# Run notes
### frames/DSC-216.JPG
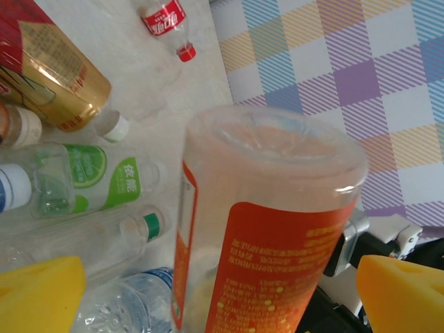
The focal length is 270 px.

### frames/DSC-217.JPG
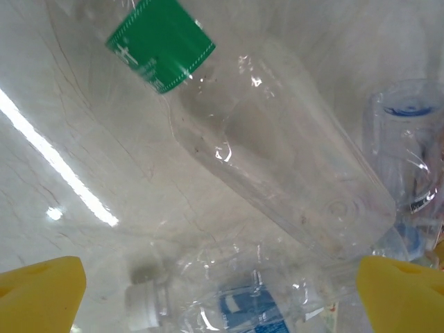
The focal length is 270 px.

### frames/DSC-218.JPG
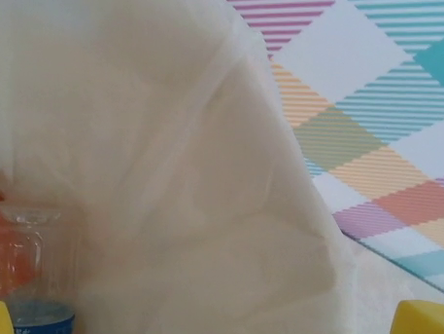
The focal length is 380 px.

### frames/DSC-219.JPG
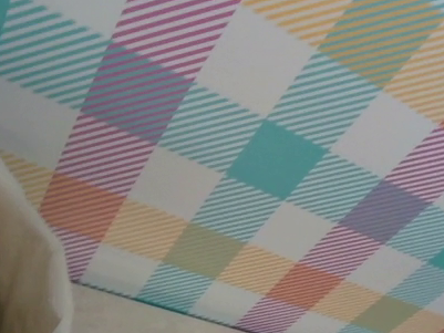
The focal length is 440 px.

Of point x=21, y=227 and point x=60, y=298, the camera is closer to point x=60, y=298.
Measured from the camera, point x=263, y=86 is 44.9 cm away.
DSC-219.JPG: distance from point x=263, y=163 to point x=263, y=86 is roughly 9.8 cm
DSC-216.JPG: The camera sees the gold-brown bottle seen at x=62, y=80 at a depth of 21.1 cm.
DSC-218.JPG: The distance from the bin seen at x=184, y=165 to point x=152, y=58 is 4.9 cm.
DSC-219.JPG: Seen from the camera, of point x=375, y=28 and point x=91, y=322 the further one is point x=91, y=322.
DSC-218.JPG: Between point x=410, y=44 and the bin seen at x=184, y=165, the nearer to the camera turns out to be the bin seen at x=184, y=165.
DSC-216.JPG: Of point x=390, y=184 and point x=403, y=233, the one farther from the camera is point x=390, y=184.
